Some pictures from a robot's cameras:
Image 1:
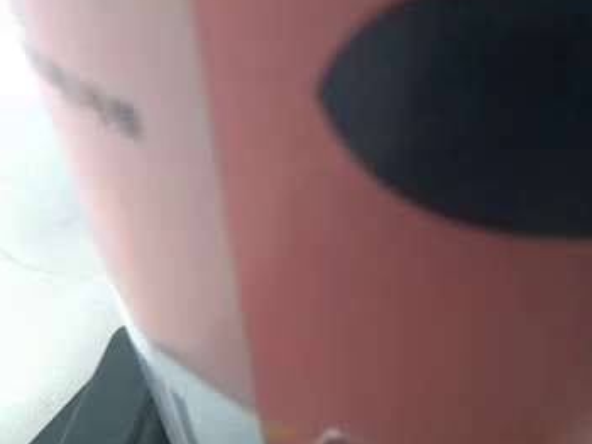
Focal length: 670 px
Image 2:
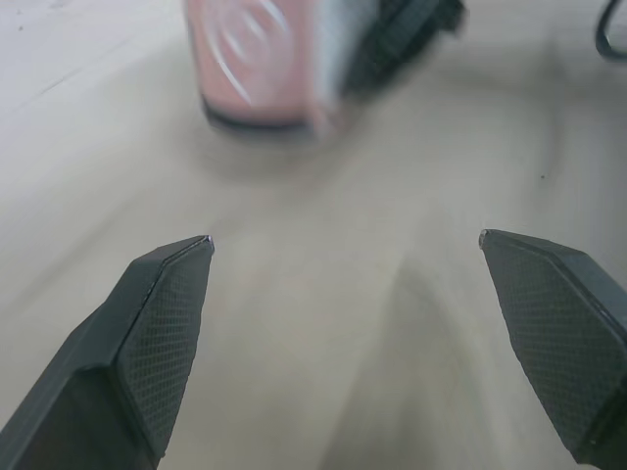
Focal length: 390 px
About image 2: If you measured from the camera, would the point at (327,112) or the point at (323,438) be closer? the point at (323,438)
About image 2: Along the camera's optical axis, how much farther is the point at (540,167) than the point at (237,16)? about 54 mm
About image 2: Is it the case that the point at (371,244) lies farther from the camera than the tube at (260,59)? yes
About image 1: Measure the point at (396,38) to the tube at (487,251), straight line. about 15 mm
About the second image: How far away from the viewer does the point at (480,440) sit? about 101 mm
